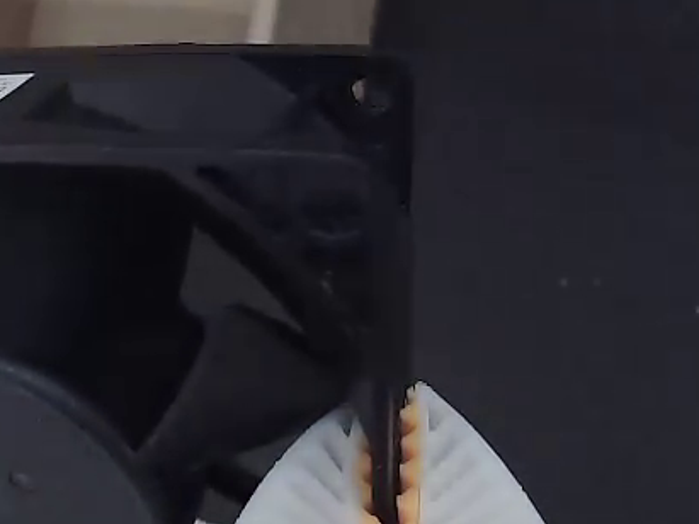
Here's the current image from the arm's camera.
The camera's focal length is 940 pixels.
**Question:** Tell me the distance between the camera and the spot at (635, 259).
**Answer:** Measured from the camera, the spot at (635, 259) is 32.2 centimetres away.

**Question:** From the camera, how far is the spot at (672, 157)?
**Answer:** The z-distance from the camera to the spot at (672, 157) is 31.4 centimetres.

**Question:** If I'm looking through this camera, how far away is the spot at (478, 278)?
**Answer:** The depth of the spot at (478, 278) is 34.3 centimetres.

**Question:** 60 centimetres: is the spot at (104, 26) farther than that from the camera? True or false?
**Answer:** False.

